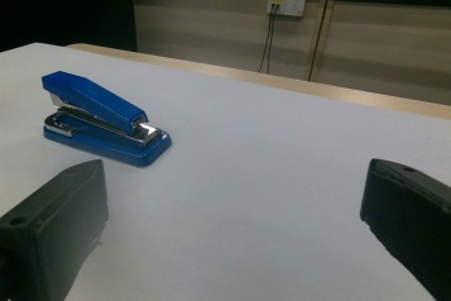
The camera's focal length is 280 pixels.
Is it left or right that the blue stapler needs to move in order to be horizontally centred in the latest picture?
right
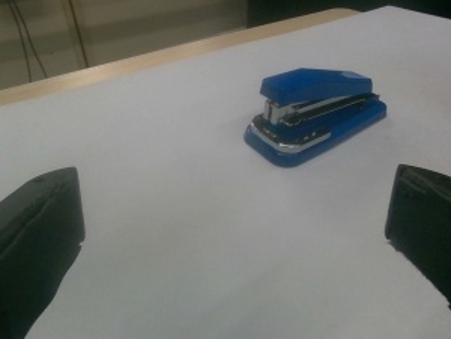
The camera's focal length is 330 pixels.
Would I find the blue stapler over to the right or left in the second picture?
right
